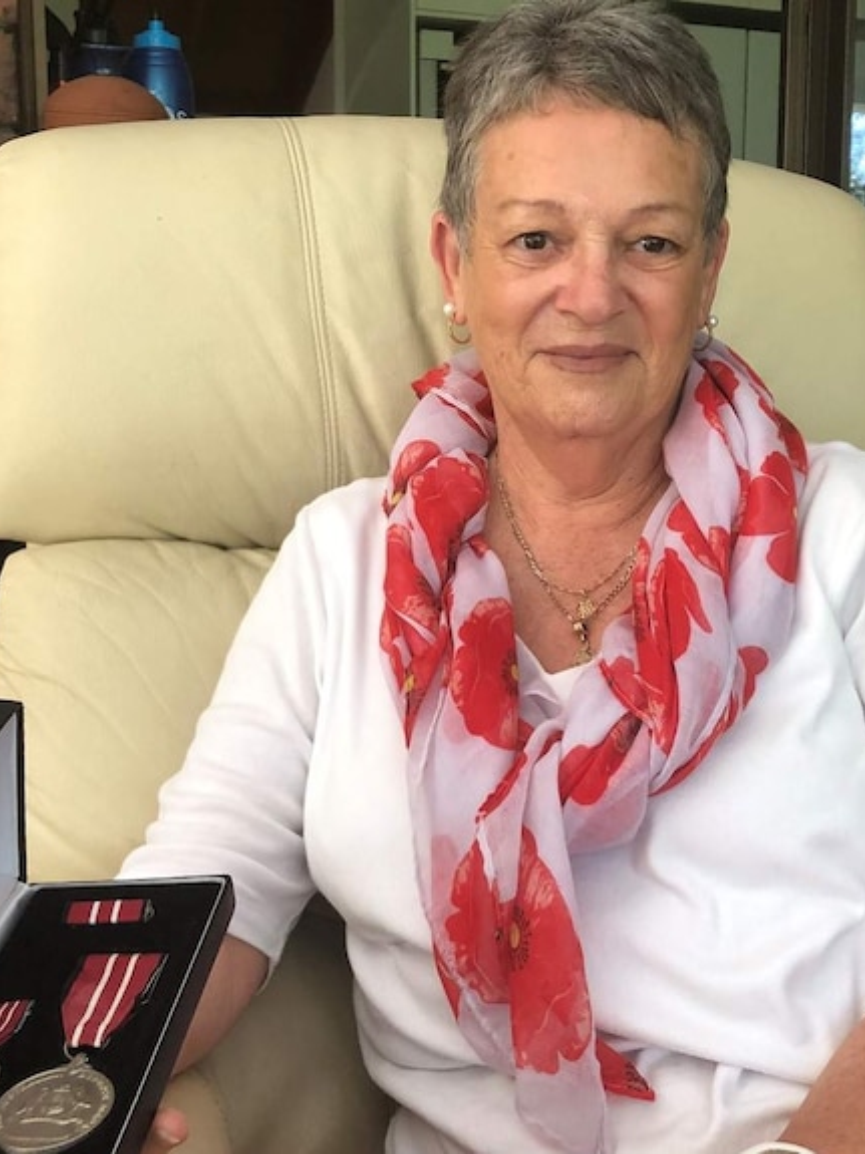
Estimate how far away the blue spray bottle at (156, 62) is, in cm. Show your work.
Endpoints: (132, 42), (195, 106)
True size: about 11.9 cm
Size in the image = sqrt((195 - 132)^2 + (106 - 42)^2) = 90 px
Focal length: about 1330 px
Distance from the camera = focal length * true size / size in the image = 1330 * 11.9 / 90 = 175.9 cm
